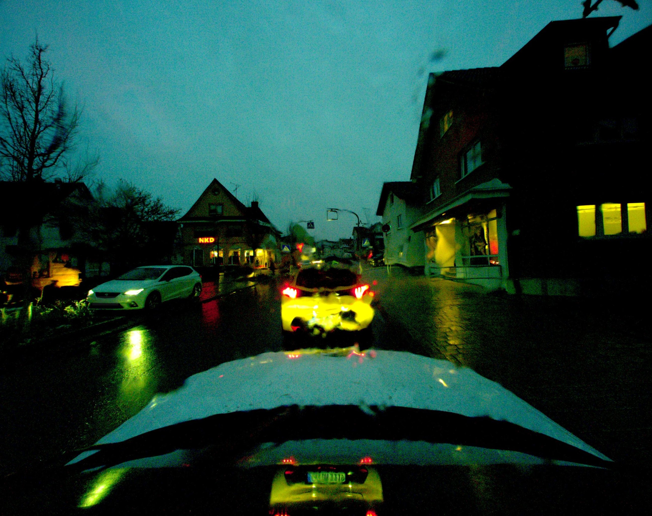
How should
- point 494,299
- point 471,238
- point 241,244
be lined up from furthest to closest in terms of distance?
point 241,244 → point 471,238 → point 494,299

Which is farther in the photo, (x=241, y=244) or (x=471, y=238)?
(x=241, y=244)

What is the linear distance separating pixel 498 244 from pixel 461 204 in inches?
79.9

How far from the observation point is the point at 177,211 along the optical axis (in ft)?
50.9

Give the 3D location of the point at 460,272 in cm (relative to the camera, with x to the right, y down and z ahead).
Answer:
(605, 73, 1137)

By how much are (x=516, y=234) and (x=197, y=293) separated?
40.5ft

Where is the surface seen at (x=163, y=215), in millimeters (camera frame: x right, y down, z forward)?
(-10947, -2636, 15954)

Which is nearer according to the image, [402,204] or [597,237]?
[597,237]

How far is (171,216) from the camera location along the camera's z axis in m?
15.9

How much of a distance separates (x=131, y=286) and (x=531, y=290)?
12939 mm

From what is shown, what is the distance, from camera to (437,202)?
14.4 meters

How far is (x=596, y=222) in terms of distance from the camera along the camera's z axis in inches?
327

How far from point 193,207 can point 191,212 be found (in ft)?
2.38

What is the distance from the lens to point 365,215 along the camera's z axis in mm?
17218

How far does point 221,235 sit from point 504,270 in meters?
33.8

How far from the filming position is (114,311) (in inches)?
281

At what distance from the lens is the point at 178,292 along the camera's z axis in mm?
9097

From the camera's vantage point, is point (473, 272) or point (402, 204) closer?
point (473, 272)

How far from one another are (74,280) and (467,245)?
1740 cm

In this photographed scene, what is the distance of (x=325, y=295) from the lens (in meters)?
4.35

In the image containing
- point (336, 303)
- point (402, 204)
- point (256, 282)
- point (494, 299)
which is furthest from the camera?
point (402, 204)

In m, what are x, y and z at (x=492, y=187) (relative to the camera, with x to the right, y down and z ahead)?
(5.42, -2.27, 8.17)

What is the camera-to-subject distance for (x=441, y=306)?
22.5ft
